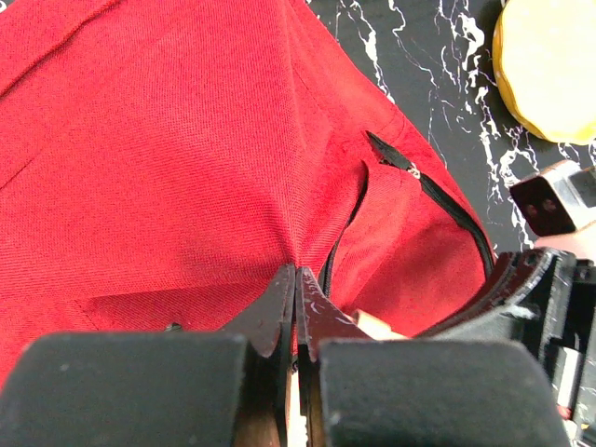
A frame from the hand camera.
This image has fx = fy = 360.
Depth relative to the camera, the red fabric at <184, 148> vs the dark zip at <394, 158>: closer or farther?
Closer
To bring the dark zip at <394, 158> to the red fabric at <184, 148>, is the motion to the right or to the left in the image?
Left
